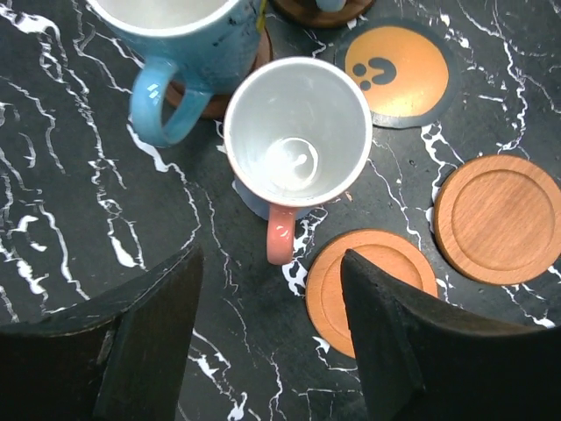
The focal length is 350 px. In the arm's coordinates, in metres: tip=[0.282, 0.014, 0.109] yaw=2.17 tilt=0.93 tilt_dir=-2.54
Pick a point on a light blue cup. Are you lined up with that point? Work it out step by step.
Light blue cup: pixel (199, 44)
Going straight down, the gripper lands at: (271, 253)
Error right in the image ≈ -0.031 m
Error up in the image ≈ 0.093 m
Image right, in the arm's axes = (cos(yaw), sin(yaw)) = (cos(2.17), sin(2.17)) = (-0.564, 0.826)
Image up, in the arm's axes = (-sin(yaw), cos(yaw)) = (-0.826, -0.564)
Move = error right × image right + error up × image up = -0.031 × (-0.564, 0.826) + 0.093 × (-0.826, -0.564) = (-0.059, -0.078) m
Target = tip + move = (0.282, 0.014) + (-0.059, -0.078) = (0.223, -0.064) m
Length of the move = √((-0.059)² + (-0.078)²) = 0.098 m
Lined up (within 0.02 m)? 0.098 ≥ 0.02, so no
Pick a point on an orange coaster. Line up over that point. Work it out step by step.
Orange coaster: pixel (497, 206)
Going straight down, the gripper lands at: (271, 253)
Error right in the image ≈ 0.152 m
Error up in the image ≈ 0.028 m
Image right, in the arm's axes = (cos(yaw), sin(yaw)) = (cos(2.17), sin(2.17)) = (-0.564, 0.826)
Image up, in the arm's axes = (-sin(yaw), cos(yaw)) = (-0.826, -0.564)
Move = error right × image right + error up × image up = 0.152 × (-0.564, 0.826) + 0.028 × (-0.826, -0.564) = (-0.109, 0.110) m
Target = tip + move = (0.282, 0.014) + (-0.109, 0.110) = (0.173, 0.124) m
Length of the move = √((-0.109)² + 0.110²) = 0.155 m
Already lined up (within 0.02 m)? 0.155 ≥ 0.02, so no
